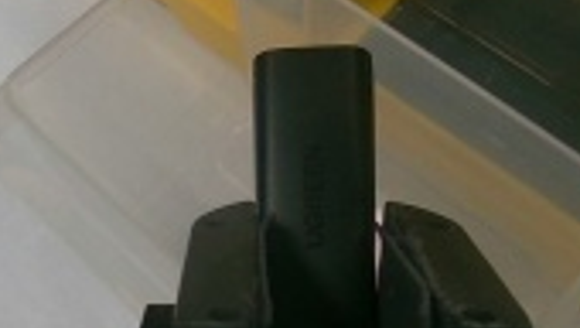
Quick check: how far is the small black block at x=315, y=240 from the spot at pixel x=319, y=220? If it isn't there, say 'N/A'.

As the crow flies, the small black block at x=315, y=240 to the spot at pixel x=319, y=220 is 3mm.

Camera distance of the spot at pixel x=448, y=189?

The spot at pixel x=448, y=189 sits 183mm from the camera.

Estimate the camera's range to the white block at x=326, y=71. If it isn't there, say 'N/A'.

N/A

